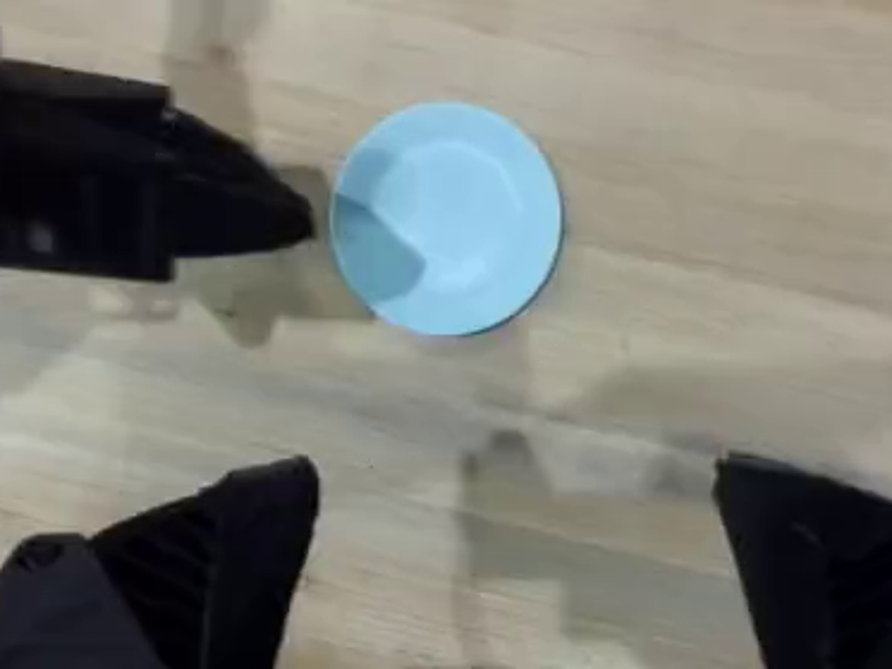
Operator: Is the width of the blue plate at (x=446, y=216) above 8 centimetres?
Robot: Yes.
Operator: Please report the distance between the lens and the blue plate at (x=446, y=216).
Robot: 0.433 metres from the camera.
